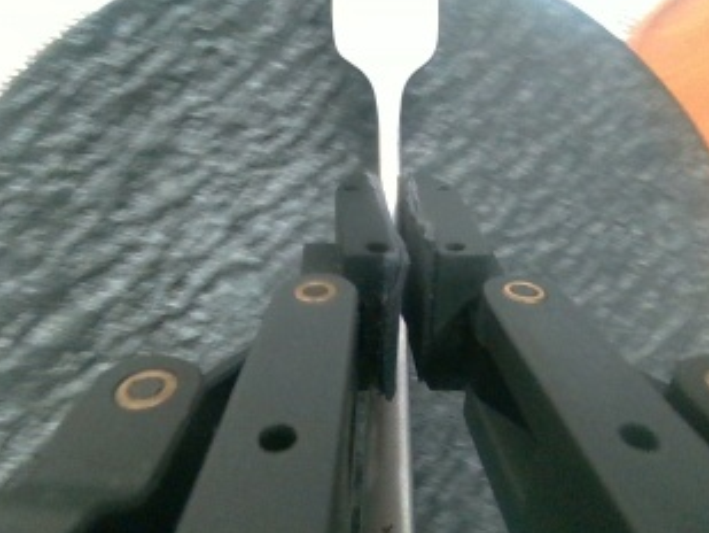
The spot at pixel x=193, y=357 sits 13 centimetres from the camera.
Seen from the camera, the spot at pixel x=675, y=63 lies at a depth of 16 centimetres.
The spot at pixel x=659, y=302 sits 13 centimetres from the camera.
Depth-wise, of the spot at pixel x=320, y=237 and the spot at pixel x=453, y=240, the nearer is the spot at pixel x=453, y=240.
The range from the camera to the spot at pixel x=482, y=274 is 8 centimetres.
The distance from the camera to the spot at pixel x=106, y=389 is 6 centimetres.
